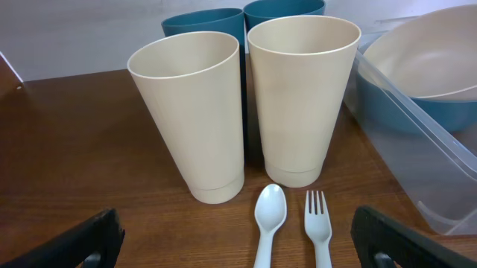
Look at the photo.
Input: Does reaching the white plastic fork mean moving the hand left or right?
[a] left [b] right
Output: b
Input: Is the fingertip distance to the white plastic spoon shorter than 4 inches?
[a] No [b] Yes
Output: a
Input: Say the depth of the white plastic fork.
[a] 9.6 inches [b] 13.9 inches
Output: a
